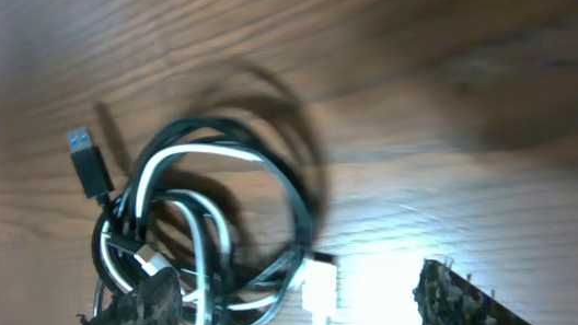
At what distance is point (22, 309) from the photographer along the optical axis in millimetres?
302

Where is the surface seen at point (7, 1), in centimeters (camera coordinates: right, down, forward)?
(-18.4, -10.5, 23.4)

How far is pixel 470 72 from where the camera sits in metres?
0.127

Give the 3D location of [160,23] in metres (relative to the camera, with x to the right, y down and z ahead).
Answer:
(-0.066, -0.071, 0.184)

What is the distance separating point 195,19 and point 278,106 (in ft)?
0.200

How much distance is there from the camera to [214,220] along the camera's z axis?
0.610 feet

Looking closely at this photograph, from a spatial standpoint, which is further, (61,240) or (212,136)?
(61,240)

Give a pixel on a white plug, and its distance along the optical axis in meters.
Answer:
[320, 290], 0.170 meters

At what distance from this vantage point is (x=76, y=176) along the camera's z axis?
23.6 cm

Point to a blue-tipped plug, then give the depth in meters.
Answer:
(83, 157), 0.197 meters

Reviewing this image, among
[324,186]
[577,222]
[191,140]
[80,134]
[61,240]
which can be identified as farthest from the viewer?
[61,240]

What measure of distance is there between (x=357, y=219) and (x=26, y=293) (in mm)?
299

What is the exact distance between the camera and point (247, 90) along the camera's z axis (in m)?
0.168

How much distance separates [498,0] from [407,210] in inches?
3.22

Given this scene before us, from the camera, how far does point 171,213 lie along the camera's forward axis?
0.665 ft

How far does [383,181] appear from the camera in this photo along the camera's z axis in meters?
0.148

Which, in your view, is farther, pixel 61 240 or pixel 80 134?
pixel 61 240

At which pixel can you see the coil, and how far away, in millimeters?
[207, 219], 189 millimeters

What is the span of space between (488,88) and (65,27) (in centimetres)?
23.1

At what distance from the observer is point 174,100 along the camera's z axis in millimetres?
188
